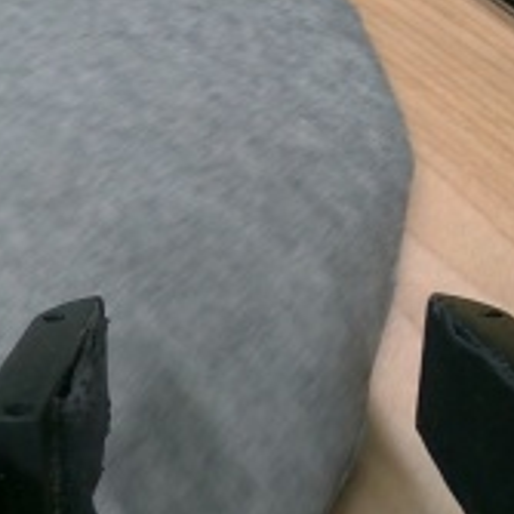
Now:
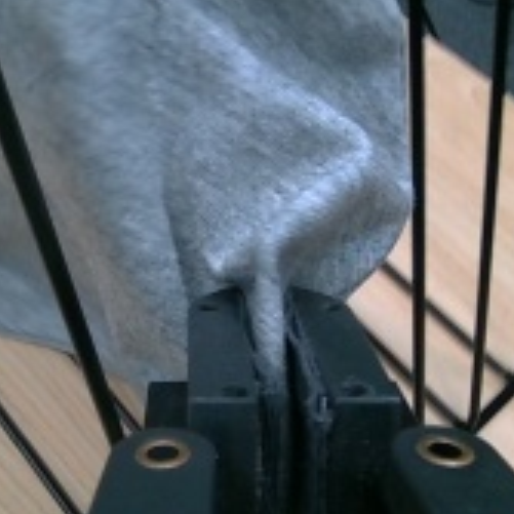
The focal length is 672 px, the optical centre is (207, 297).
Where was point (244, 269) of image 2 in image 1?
out of view
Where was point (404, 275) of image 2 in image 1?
out of view
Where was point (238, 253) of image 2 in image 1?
out of view
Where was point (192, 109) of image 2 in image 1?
out of view
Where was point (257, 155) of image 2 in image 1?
out of view
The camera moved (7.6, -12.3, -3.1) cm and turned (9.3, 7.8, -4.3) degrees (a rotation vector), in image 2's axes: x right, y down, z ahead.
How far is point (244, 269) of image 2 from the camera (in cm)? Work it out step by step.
In image 1: out of view, so can't triangulate
Depth by eye ≈ 10.2 cm
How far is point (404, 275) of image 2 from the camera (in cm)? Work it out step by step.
In image 1: out of view, so can't triangulate
Depth by eye ≈ 27.6 cm
